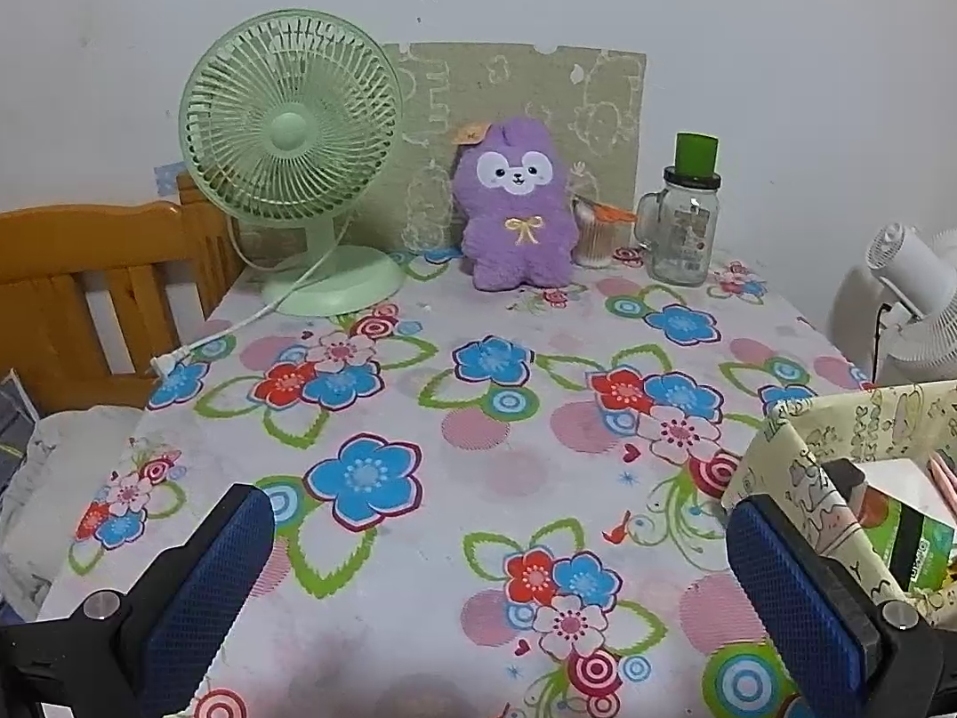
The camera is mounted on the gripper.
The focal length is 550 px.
> Suppose this photo were printed on window glass so it reads correctly from indoors. Seen from outdoors, is the green lid to the right or left of the green desk fan?
left
> Suppose a light puff of air blows the purple plush toy slightly toward the camera's right. Do the purple plush toy and the green desk fan end up further apart or closer together?
further apart
